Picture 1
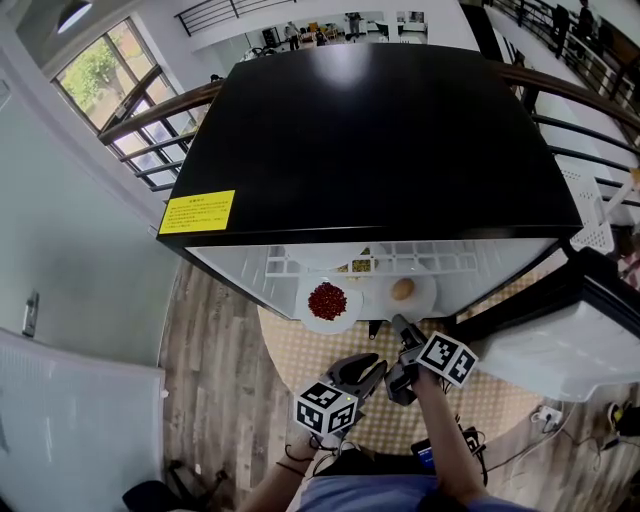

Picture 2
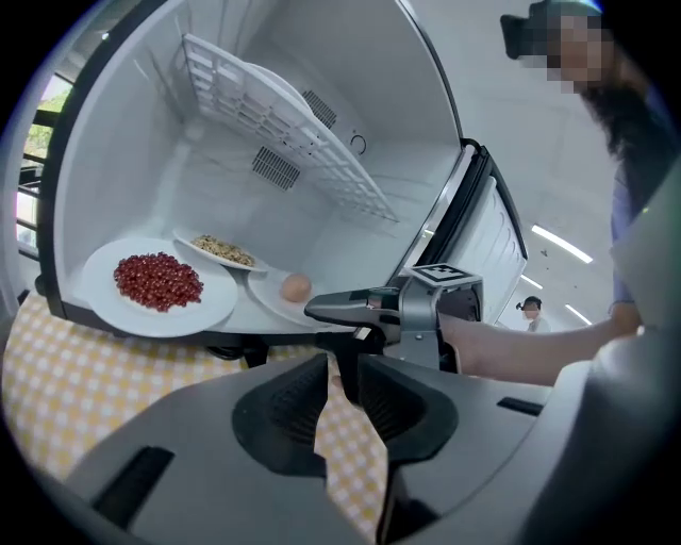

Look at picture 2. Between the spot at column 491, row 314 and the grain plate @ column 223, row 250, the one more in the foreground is the grain plate @ column 223, row 250.
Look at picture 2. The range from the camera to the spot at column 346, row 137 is 0.29 m.
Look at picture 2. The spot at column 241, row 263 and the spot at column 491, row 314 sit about 0.52 m from each other.
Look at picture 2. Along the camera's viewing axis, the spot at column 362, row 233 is 0.32 m out.
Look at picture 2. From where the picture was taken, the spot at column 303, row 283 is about 0.24 m away.
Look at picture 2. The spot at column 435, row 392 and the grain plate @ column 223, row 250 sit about 0.26 m from each other.
